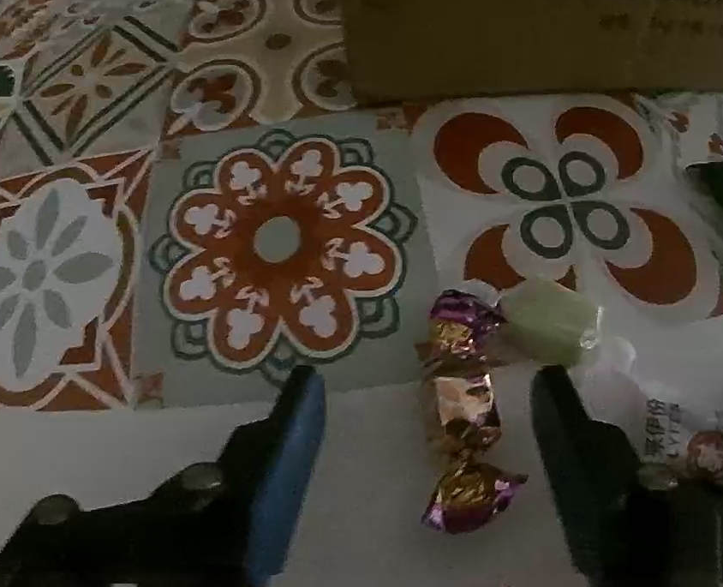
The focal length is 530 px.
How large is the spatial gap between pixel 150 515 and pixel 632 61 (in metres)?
0.195

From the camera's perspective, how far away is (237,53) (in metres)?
0.201

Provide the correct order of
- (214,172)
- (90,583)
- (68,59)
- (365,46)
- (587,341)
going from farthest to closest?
(68,59) → (214,172) → (365,46) → (587,341) → (90,583)

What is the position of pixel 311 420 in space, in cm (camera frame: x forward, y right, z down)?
(10.9, -1.1, 2.7)

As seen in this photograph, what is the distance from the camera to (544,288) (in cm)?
13.3

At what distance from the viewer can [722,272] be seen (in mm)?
141

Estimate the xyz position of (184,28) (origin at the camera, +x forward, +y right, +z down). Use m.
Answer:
(0.213, -0.086, -0.119)

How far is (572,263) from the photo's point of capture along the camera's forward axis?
0.147 m

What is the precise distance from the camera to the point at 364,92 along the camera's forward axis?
0.555 feet

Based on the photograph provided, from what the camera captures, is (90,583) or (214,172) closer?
(90,583)

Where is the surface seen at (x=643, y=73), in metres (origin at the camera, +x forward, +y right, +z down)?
(0.163, 0.104, -0.081)

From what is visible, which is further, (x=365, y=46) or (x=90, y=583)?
(x=365, y=46)

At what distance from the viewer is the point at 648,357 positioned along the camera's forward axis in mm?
132

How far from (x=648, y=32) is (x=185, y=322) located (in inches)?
7.00

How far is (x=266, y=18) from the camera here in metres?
0.211

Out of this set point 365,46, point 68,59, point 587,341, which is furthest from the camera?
point 68,59

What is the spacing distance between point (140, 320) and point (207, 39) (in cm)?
13.2

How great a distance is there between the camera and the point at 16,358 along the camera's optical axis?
0.147 meters

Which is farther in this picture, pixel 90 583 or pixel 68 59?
pixel 68 59

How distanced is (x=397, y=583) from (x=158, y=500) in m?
0.065

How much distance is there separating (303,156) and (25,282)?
0.110 m

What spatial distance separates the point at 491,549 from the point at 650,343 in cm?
7.3

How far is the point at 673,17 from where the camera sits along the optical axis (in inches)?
5.43
